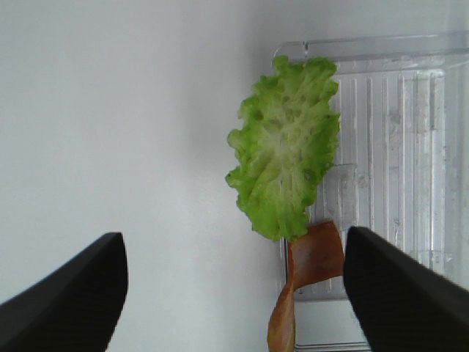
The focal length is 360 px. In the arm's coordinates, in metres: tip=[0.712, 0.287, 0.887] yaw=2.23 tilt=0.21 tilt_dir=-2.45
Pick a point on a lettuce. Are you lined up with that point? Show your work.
Lettuce: at (286, 143)
Where the gripper would land: (231, 200)
Offset right in the picture ~ 0.032 m
Offset up in the picture ~ 0.027 m
Picture right, in the arm's axes = (cos(yaw), sin(yaw)) = (cos(2.23), sin(2.23)) = (-0.612, 0.790)
Picture up, in the arm's axes = (-sin(yaw), cos(yaw)) = (-0.790, -0.612)
Move = offset right * picture right + offset up * picture up = 0.032 * (-0.612, 0.790) + 0.027 * (-0.790, -0.612) = (-0.041, 0.009) m
Target = tip + move = (0.712, 0.287) + (-0.041, 0.009) = (0.671, 0.296) m
Length of the move = sqrt((-0.041)**2 + 0.009**2) = 0.042 m
Lined up (within 0.02 m)? 0.042 >= 0.02, so no
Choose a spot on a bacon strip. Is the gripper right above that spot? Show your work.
Bacon strip: at (316, 253)
Where the gripper would land: (231, 200)
Offset right in the picture ~ 0.066 m
Offset up in the picture ~ -0.060 m
Picture right, in the arm's axes = (cos(yaw), sin(yaw)) = (cos(2.23), sin(2.23)) = (-0.612, 0.790)
Picture up, in the arm's axes = (-sin(yaw), cos(yaw)) = (-0.790, -0.612)
Move = offset right * picture right + offset up * picture up = 0.066 * (-0.612, 0.790) + (-0.060) * (-0.790, -0.612) = (0.007, 0.089) m
Target = tip + move = (0.712, 0.287) + (0.007, 0.089) = (0.719, 0.376) m
Length of the move = sqrt(0.007**2 + 0.089**2) = 0.089 m
Lined up (within 0.02 m)? 0.089 >= 0.02, so no
